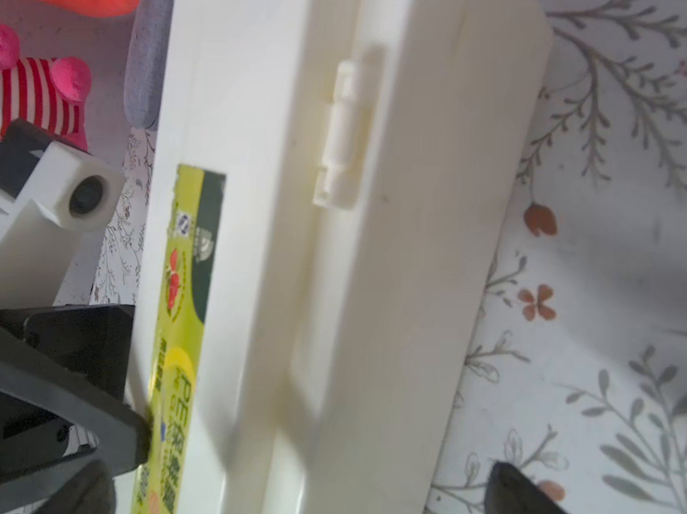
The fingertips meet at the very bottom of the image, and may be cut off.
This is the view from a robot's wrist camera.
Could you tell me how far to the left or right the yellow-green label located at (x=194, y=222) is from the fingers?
3.3 cm left

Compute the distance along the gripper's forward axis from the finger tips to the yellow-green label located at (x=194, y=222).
approximately 5.2 cm

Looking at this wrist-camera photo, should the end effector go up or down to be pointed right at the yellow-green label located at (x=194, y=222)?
up

